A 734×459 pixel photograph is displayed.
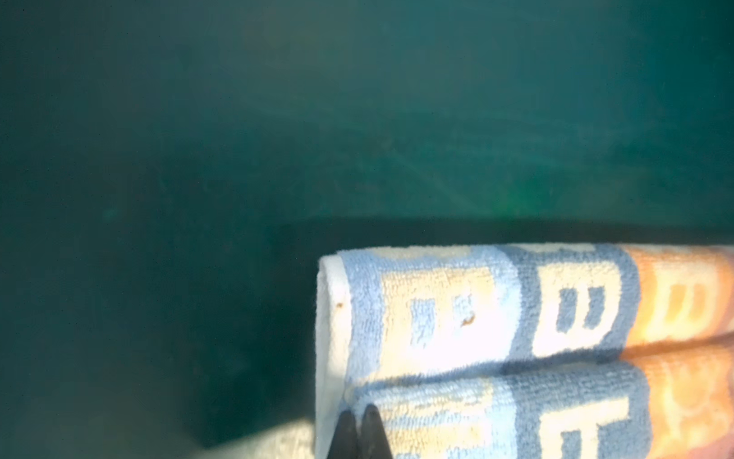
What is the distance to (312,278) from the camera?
0.110m

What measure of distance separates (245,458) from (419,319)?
0.259 ft

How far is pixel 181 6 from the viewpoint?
0.095 meters

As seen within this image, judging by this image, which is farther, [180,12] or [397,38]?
[397,38]

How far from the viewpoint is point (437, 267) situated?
0.098 meters

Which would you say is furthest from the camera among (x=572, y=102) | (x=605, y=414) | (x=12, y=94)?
(x=572, y=102)

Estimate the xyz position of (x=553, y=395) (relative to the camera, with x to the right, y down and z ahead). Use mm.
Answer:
(65, 54, 108)

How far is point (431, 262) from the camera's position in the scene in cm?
9.8

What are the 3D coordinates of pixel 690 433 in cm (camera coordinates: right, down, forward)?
(13.6, 8.0, 13.1)

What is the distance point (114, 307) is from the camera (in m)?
0.093

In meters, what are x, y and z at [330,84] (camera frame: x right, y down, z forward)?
(-0.013, -0.049, 0.109)

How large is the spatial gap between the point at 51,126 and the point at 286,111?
0.224 ft

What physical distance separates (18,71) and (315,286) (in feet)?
0.347

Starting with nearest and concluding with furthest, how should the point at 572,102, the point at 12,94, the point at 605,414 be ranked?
the point at 12,94 < the point at 605,414 < the point at 572,102

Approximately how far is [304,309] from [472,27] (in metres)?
0.123

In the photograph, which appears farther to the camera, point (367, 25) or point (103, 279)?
point (367, 25)

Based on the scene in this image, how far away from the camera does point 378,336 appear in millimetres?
88

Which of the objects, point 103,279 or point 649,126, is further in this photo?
point 649,126

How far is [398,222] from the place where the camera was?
0.118m

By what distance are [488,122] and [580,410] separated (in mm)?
107

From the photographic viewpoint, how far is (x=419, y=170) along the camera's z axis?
0.394 ft

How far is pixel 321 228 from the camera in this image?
0.110m

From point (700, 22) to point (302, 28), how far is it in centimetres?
20.4
